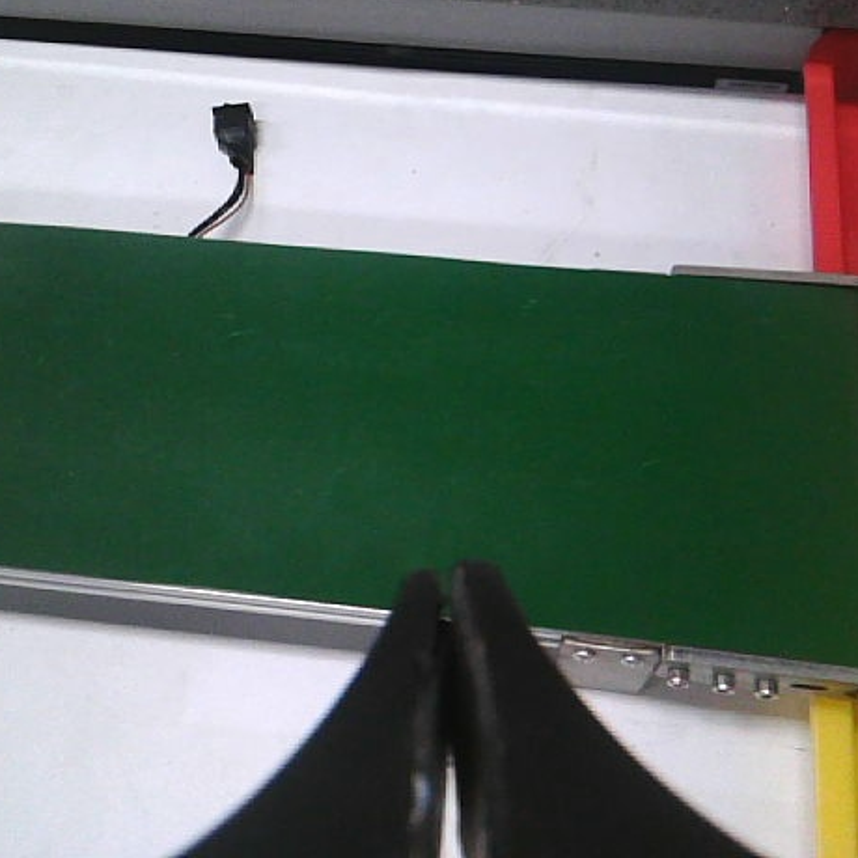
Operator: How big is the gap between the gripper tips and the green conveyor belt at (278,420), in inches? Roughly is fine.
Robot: 10 inches
